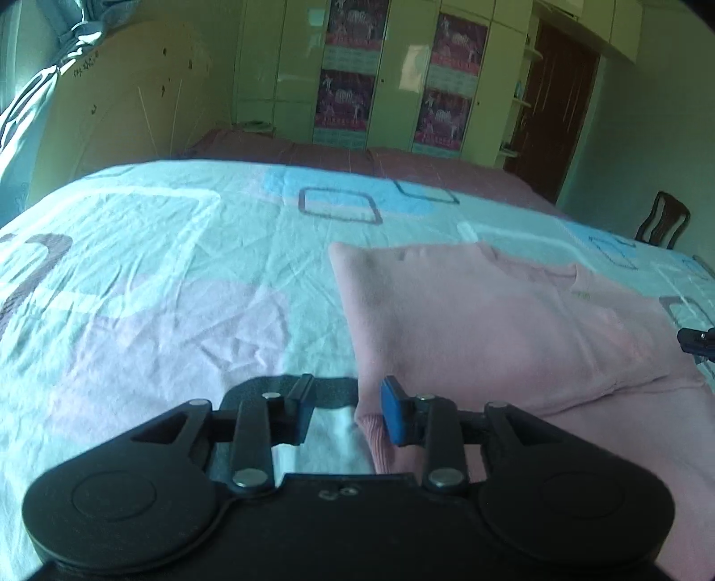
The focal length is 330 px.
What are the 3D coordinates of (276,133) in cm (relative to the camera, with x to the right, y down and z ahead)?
(-53.2, -123.3, 214.5)

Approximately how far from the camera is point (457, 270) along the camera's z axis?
0.34 m

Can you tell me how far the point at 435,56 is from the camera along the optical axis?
183.1cm

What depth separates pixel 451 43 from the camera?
1755mm

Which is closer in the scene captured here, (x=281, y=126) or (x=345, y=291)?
(x=345, y=291)

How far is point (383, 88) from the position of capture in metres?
1.99

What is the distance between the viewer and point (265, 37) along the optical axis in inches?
65.72

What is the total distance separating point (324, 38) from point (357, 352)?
93.80 inches

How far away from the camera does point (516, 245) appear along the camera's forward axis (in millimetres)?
437

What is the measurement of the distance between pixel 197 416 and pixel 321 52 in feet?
8.04

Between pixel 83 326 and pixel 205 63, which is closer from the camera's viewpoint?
pixel 83 326

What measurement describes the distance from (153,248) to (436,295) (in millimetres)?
271

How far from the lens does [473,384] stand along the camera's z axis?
21.6cm

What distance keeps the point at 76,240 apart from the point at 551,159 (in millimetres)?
3737

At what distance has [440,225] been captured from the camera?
1.428 ft

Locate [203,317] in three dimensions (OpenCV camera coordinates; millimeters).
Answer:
(-106, 10, 223)

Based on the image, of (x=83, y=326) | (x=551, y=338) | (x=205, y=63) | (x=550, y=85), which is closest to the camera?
(x=83, y=326)

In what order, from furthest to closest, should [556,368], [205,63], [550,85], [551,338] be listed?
1. [550,85]
2. [205,63]
3. [551,338]
4. [556,368]

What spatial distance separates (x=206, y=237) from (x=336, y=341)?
7.08 inches

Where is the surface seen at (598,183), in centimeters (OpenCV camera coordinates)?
(248.4, -120.6, 249.5)

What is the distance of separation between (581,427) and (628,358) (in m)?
0.15

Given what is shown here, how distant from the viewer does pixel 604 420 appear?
200 millimetres

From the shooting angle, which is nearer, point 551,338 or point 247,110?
point 551,338
